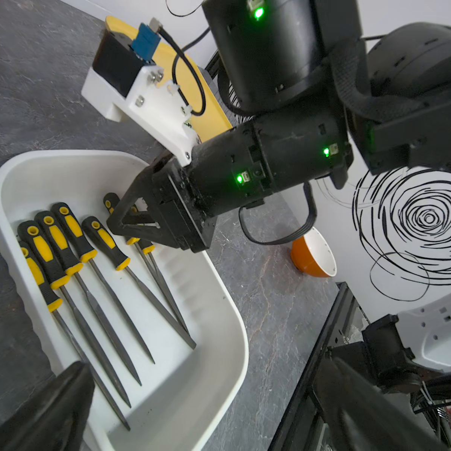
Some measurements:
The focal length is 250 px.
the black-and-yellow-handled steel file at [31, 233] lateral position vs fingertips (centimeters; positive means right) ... -15
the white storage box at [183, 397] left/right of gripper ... left
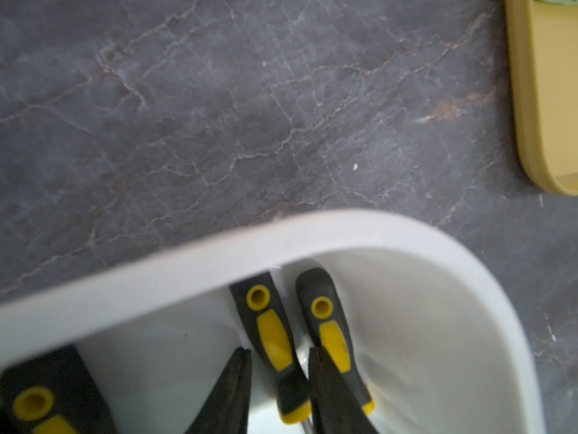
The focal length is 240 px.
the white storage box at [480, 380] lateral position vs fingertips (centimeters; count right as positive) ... 5
